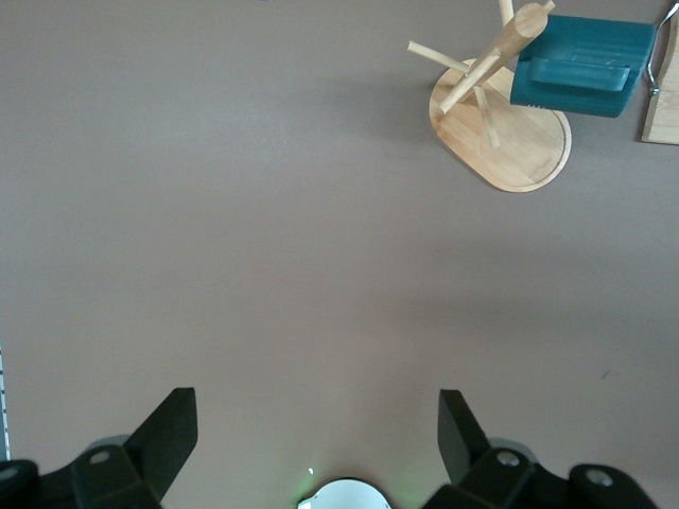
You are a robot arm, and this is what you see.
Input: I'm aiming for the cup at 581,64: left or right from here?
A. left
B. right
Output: B
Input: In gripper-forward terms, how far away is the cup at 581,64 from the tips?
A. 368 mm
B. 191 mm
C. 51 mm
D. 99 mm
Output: B
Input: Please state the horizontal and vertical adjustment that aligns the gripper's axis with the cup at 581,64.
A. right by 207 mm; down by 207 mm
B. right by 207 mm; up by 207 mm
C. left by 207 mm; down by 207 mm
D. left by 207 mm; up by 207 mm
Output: B
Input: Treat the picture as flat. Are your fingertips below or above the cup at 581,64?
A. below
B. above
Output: A
